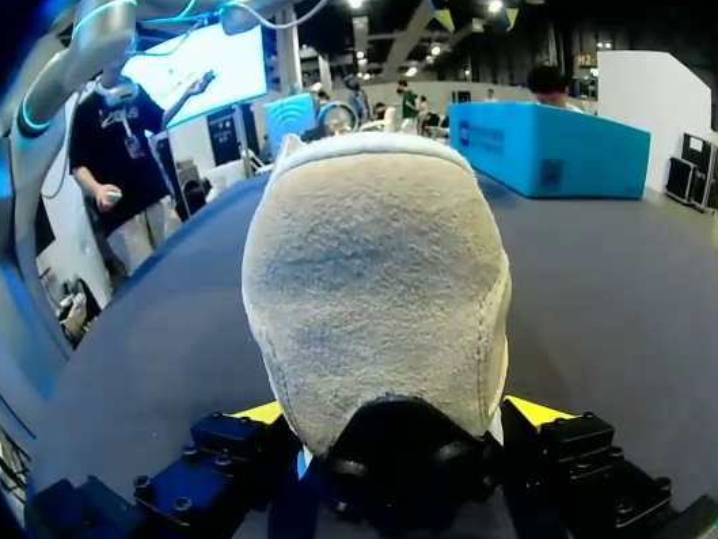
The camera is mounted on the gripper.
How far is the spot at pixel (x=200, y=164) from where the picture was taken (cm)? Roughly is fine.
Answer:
~391 cm
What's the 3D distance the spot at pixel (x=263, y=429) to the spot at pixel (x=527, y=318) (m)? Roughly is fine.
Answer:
~0.16 m
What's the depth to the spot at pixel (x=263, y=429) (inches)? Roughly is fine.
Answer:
~3 in
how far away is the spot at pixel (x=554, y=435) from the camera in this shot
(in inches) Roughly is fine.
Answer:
~2 in
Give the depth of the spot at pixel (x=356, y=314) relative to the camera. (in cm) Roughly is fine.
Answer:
~6 cm
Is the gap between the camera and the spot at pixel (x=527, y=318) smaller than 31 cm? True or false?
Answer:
true
